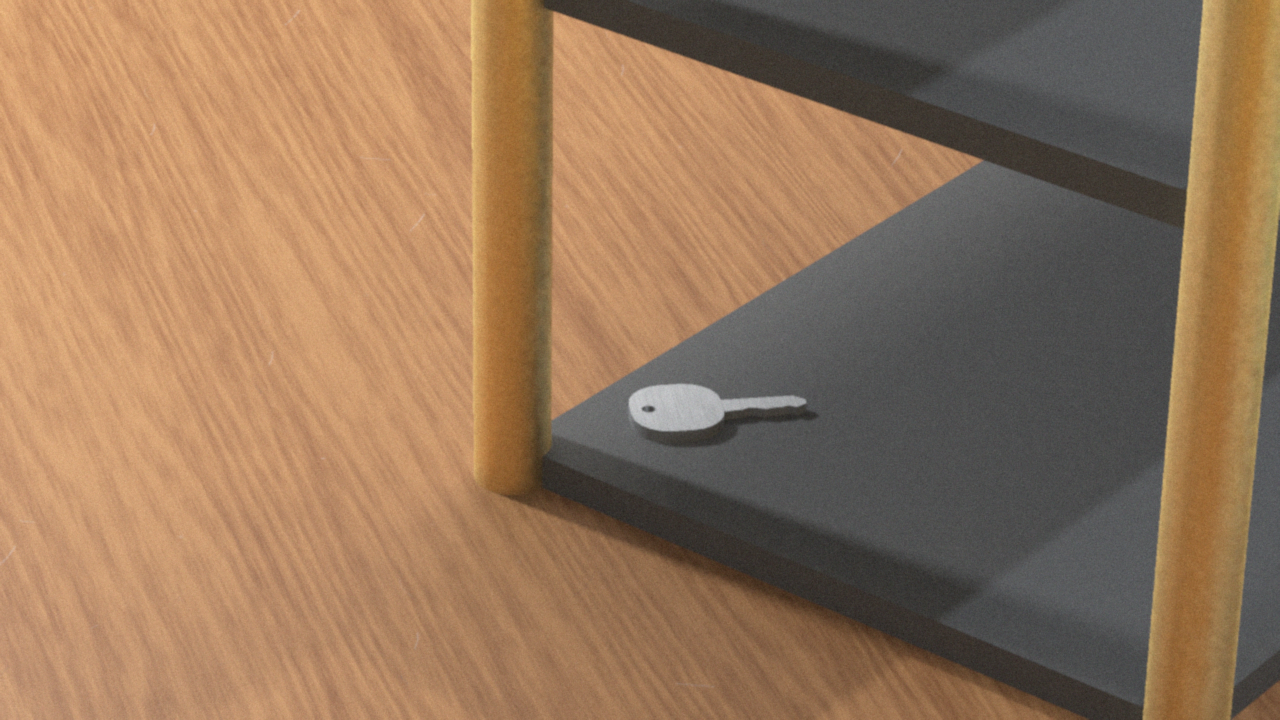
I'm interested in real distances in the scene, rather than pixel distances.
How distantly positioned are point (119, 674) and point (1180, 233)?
38.3 cm

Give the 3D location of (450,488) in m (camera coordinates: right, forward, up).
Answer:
(-0.053, 1.202, -0.036)

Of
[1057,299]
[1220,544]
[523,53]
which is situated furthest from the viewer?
[1057,299]

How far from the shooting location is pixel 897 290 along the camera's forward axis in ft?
4.221

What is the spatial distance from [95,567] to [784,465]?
0.192 meters

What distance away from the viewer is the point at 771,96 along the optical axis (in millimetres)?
1426

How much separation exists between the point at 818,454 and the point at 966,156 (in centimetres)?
21.7

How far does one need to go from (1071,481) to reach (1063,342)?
0.080 metres

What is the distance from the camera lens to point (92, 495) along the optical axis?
119.6 centimetres

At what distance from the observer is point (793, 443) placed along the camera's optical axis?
1206 millimetres

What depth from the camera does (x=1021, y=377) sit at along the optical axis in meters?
1.241

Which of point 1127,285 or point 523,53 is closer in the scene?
point 523,53

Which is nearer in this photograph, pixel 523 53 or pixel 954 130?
pixel 954 130

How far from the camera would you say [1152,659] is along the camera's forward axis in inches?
42.20

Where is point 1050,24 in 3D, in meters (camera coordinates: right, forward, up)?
(0.105, 1.103, 0.086)

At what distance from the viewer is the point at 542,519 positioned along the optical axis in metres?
1.188

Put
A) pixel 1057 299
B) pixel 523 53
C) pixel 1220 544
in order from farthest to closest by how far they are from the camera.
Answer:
pixel 1057 299 → pixel 523 53 → pixel 1220 544

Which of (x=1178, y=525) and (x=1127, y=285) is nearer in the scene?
(x=1178, y=525)

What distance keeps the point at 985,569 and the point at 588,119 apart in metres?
0.312

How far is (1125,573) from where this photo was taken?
114.8cm

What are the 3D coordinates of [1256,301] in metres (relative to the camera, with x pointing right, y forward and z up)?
(0.145, 1.016, 0.014)

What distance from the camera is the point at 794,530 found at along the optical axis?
116.5 cm

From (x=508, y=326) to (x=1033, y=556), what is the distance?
0.155m
